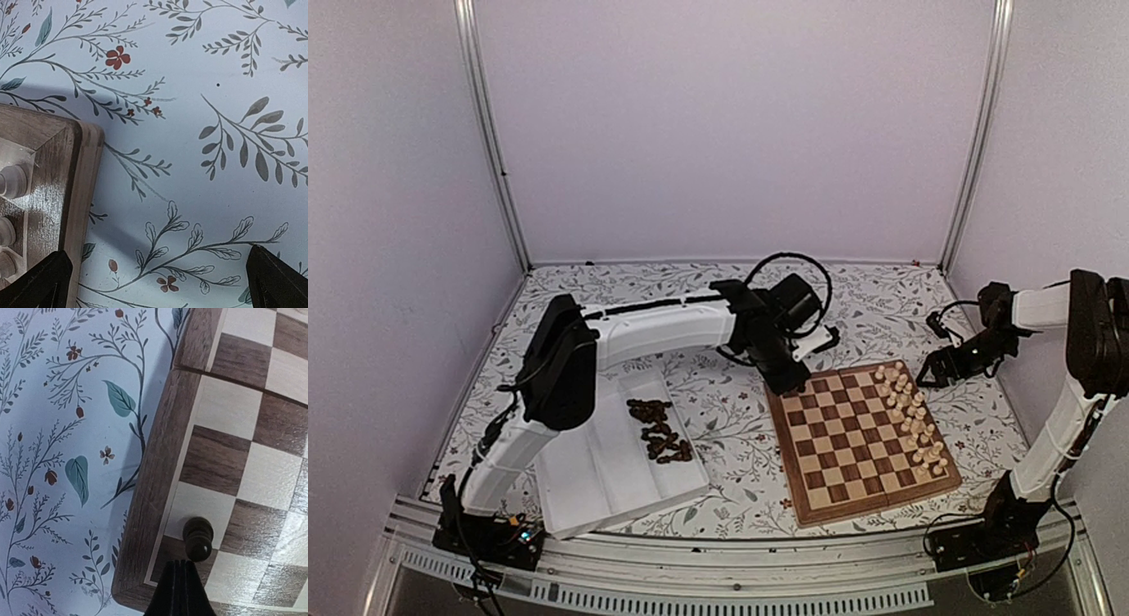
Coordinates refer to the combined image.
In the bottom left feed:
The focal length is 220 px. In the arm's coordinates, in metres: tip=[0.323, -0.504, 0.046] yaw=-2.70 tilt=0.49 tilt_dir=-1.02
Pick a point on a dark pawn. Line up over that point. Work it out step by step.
Dark pawn: pixel (198, 538)
Going straight down, the gripper lands at: (181, 557)
Gap right in the image ≈ 0.008 m
Gap up in the image ≈ 0.017 m
Image right, in the arm's axes = (cos(yaw), sin(yaw)) = (cos(-2.70), sin(-2.70)) = (-0.904, -0.427)
Image up, in the arm's axes = (-sin(yaw), cos(yaw)) = (0.427, -0.904)
Move = gap right * image right + gap up * image up = 0.008 * (-0.904, -0.427) + 0.017 * (0.427, -0.904) = (0.000, -0.019) m
New position = tip + move = (0.323, -0.504) + (0.000, -0.019) = (0.323, -0.523) m
Length of the move = sqrt(0.000^2 + (-0.019)^2) = 0.019 m
Lined up to begin with (within 0.02 m)? 0.019 < 0.02, so yes
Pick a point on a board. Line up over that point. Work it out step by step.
Board: pixel (277, 430)
Going straight down, the gripper lands at: (181, 557)
Gap right in the image ≈ 0.050 m
Gap up in the image ≈ 0.067 m
Image right, in the arm's axes = (cos(yaw), sin(yaw)) = (cos(-2.70), sin(-2.70)) = (-0.904, -0.427)
Image up, in the arm's axes = (-sin(yaw), cos(yaw)) = (0.427, -0.904)
Move = gap right * image right + gap up * image up = 0.050 * (-0.904, -0.427) + 0.067 * (0.427, -0.904) = (-0.017, -0.082) m
New position = tip + move = (0.323, -0.504) + (-0.017, -0.082) = (0.306, -0.586) m
Length of the move = sqrt((-0.017)^2 + (-0.082)^2) = 0.084 m
Lined up to begin with (within 0.02 m)? 0.084 >= 0.02, so no
